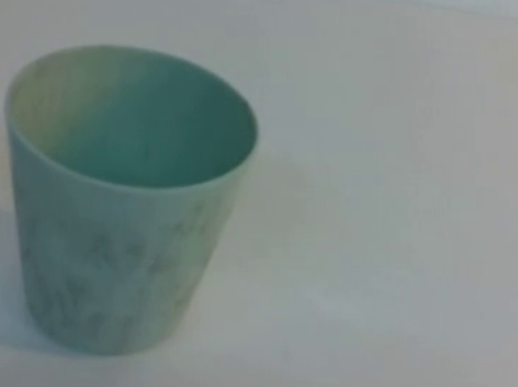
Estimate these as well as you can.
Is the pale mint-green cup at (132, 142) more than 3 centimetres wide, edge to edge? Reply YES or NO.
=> YES
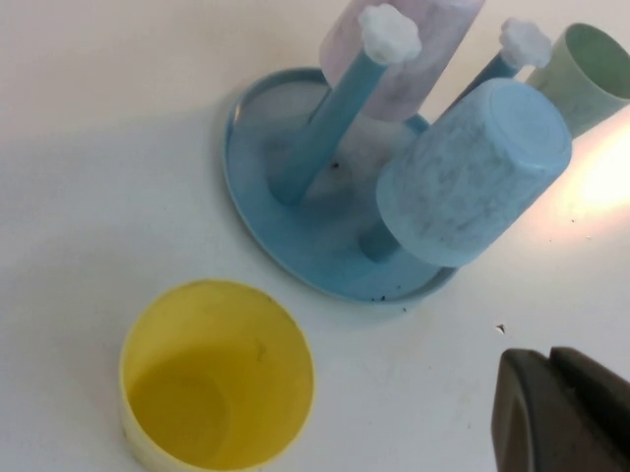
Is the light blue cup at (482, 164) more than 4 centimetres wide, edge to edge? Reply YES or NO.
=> YES
